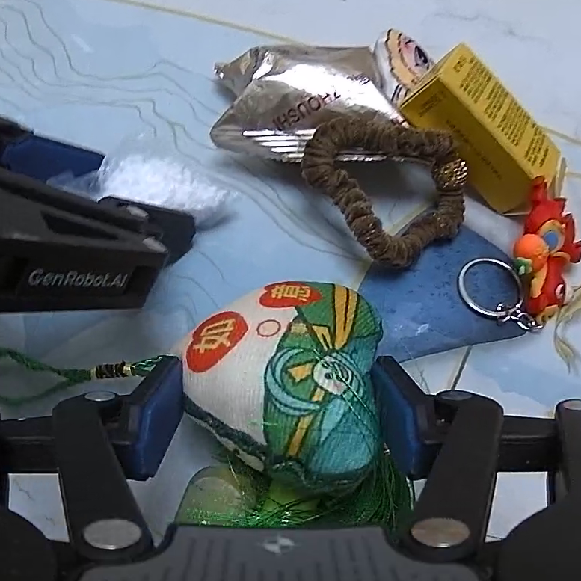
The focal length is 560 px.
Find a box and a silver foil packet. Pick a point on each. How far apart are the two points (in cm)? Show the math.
Box: at (505, 149), depth ≈ 21.9 cm
Silver foil packet: at (289, 89), depth ≈ 23.0 cm
Offset across the image ≈ 9.4 cm
Depth offset = 23.0 − 21.9 = 1.1 cm
Straight-line distance = √(offset across the image² + depth offset²) = √(9.4² + 1.1²) = 9.5 cm
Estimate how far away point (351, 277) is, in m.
0.226
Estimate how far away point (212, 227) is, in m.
0.239
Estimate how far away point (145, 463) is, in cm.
9.2
